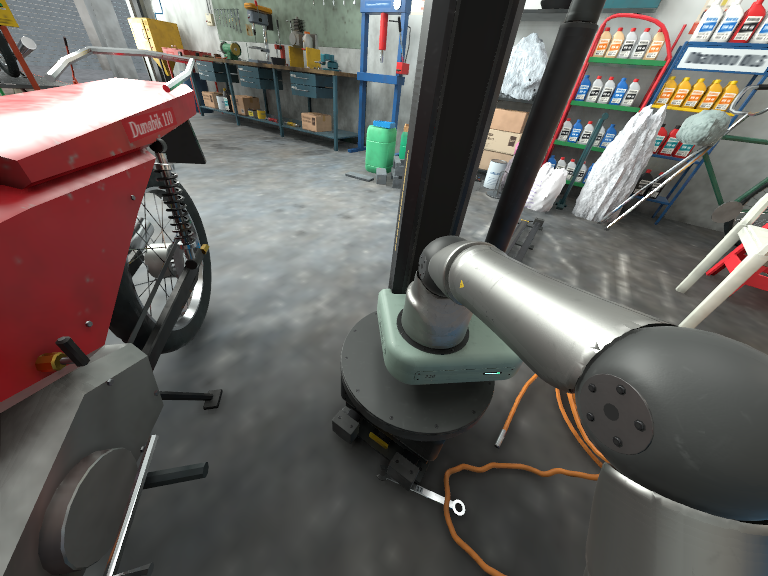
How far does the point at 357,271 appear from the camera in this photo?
146.6 cm

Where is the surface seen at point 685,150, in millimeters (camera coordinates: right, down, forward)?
(2456, -1120, 2220)

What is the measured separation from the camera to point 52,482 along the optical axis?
367 mm

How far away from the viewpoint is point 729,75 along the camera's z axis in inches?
83.52

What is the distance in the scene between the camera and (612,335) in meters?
0.175

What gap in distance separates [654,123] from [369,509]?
9.916 ft

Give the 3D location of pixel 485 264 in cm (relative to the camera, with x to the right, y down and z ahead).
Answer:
(12.6, -2.9, 33.8)

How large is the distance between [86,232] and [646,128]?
10.330 ft

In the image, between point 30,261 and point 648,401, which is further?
point 30,261

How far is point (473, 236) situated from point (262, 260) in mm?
1400

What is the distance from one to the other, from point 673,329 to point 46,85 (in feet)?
15.511

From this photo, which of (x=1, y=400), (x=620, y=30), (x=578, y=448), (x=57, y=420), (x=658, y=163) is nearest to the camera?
(x=1, y=400)

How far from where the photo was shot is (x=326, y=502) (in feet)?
2.180

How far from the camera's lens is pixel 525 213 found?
2.435 metres

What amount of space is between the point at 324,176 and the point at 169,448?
2.566 metres

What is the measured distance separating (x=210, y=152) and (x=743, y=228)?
4294mm

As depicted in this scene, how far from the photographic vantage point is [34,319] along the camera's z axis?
0.342 metres

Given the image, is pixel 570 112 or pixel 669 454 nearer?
pixel 669 454

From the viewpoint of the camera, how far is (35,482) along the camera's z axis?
0.354 m

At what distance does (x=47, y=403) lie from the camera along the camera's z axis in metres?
0.397

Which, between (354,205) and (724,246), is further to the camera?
(354,205)

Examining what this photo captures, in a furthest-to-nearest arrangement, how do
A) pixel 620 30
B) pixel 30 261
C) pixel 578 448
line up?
1. pixel 620 30
2. pixel 578 448
3. pixel 30 261

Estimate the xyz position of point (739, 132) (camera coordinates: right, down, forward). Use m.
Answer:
(2.894, -1.266, 2.218)
